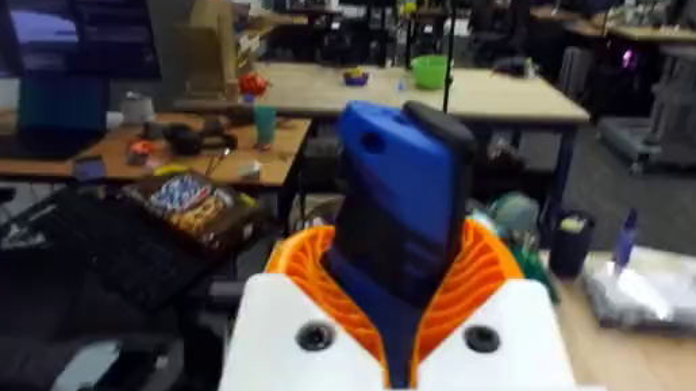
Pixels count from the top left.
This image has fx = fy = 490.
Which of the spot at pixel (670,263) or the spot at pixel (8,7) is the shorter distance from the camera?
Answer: spot at pixel (670,263)
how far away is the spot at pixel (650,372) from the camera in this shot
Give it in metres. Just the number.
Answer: 0.62
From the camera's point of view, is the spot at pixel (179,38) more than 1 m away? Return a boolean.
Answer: True
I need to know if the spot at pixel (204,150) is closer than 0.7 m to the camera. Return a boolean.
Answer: False
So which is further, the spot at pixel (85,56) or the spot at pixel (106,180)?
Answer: spot at pixel (85,56)
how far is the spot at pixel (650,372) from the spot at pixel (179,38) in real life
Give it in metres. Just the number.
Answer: 1.91
